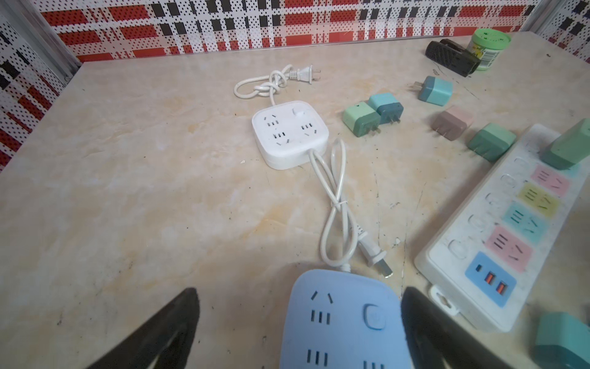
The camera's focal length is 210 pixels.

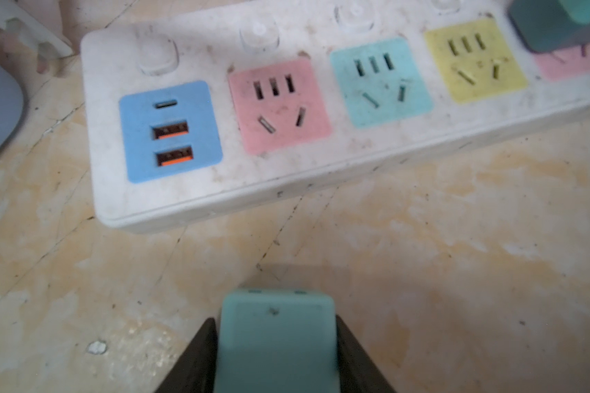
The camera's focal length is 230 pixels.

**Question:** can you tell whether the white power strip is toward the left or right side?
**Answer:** Left.

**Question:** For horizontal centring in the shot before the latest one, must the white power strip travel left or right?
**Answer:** Left.

